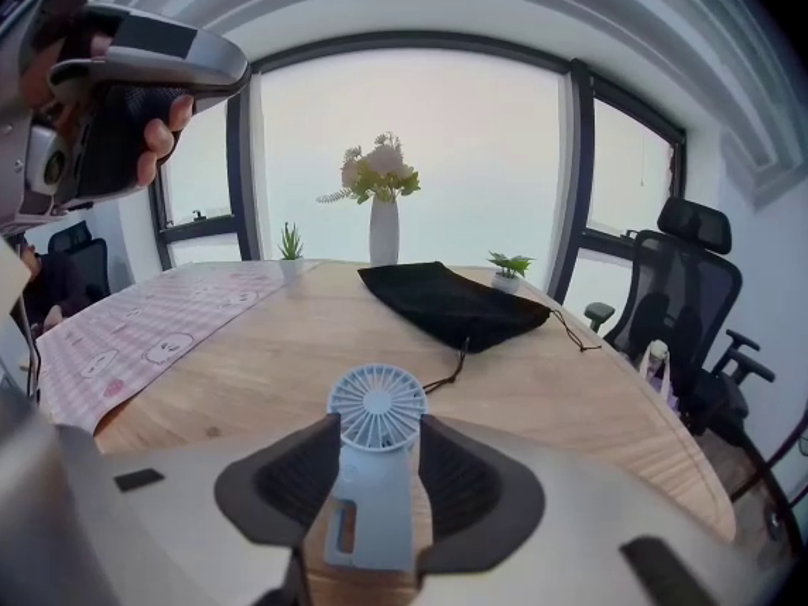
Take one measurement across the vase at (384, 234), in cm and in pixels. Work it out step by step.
Actual span ≈ 14.8 cm
Opposite edges: (384, 202), (384, 264)
Span in pixels = 264 − 202 = 62 px
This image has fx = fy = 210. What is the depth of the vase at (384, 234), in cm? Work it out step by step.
Distance from the camera = focal length × actual span / span in pixels = 210 × 14.8 / 62 = 50.1 cm
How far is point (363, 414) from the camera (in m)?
0.137
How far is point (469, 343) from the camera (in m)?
0.253
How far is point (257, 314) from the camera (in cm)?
35.1
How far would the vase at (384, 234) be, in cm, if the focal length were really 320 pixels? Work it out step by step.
Distance from the camera = focal length × actual span / span in pixels = 320 × 14.8 / 62 = 76.4 cm
